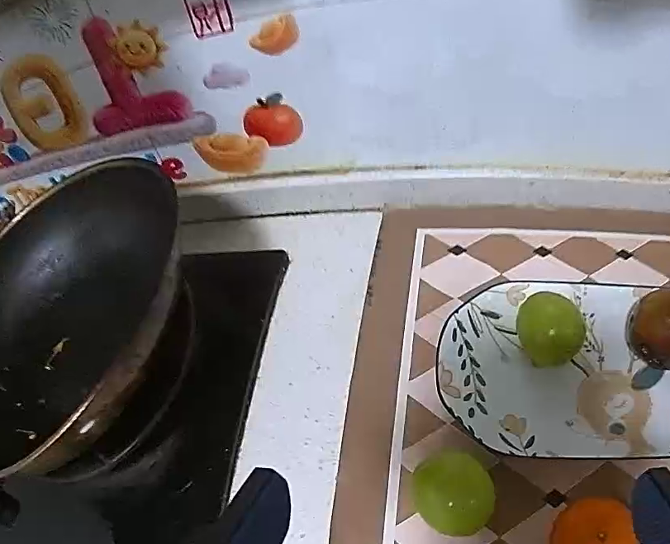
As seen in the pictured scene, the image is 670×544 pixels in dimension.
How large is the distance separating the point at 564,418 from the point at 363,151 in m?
0.321

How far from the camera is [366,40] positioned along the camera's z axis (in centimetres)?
40.7

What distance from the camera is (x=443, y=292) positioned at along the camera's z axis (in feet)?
1.495

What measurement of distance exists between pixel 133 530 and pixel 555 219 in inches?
19.77

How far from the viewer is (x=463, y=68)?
40.8 centimetres

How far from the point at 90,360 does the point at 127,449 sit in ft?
0.367

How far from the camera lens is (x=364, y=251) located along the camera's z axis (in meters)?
0.512

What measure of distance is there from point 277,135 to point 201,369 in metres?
0.241

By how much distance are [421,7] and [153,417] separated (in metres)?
0.389

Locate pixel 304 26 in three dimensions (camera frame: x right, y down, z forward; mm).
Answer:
(-37, -213, 407)

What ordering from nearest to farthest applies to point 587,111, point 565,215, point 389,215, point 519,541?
point 519,541 < point 587,111 < point 565,215 < point 389,215

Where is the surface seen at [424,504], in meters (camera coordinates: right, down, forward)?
(0.054, 0.152, 0.303)

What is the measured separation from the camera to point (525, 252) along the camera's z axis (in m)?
0.465

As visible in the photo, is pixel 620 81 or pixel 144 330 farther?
pixel 620 81

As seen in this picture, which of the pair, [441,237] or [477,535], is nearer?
[477,535]

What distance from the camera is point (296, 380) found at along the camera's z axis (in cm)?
43.6

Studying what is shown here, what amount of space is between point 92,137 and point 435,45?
1.318 ft

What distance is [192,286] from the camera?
0.536 metres

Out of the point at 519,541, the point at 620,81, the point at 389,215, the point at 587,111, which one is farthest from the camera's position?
the point at 389,215

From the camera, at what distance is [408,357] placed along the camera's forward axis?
42.2cm

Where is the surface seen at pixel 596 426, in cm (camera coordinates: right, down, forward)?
(19.5, 11.6, 33.3)

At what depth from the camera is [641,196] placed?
1.475 ft

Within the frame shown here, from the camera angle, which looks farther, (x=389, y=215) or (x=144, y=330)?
(x=389, y=215)
